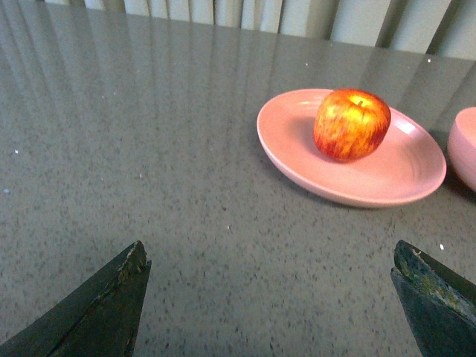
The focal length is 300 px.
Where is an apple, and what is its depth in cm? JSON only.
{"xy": [351, 123], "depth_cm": 27.0}
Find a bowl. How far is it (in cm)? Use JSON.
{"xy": [465, 145], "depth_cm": 27.7}
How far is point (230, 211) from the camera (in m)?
0.259
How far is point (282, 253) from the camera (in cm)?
23.2
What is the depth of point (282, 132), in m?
0.338
